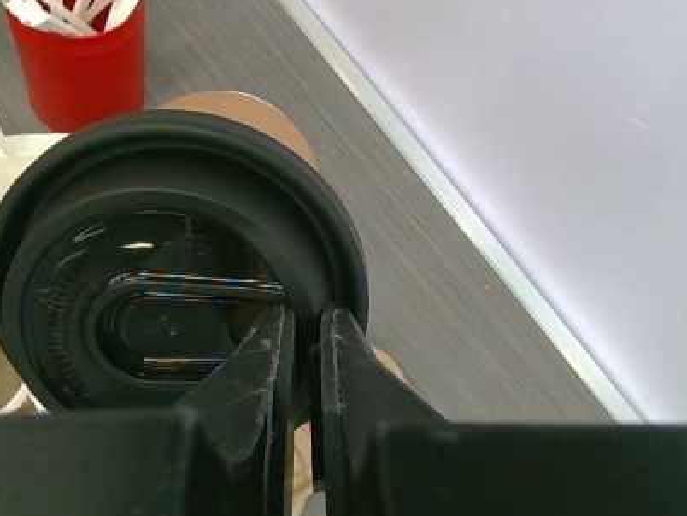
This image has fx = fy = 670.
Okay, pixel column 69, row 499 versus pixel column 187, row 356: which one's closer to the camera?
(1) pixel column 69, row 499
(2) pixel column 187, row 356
1
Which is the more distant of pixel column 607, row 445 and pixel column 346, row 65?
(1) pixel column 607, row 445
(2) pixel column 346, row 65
2
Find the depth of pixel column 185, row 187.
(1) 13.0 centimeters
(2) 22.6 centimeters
1
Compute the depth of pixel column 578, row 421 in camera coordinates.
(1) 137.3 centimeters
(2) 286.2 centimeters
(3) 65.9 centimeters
3
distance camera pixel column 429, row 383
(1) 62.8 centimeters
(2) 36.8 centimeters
1
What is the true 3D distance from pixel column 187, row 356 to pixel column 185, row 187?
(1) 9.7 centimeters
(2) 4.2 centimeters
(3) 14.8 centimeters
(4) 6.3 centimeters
2
